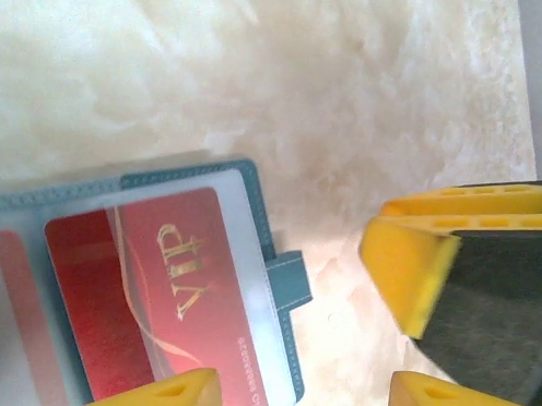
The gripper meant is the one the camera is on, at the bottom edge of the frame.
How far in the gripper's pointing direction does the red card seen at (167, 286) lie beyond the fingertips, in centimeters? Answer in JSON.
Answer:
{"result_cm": 4.1}
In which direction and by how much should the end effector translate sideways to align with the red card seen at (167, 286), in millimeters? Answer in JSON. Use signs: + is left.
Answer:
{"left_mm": 42}
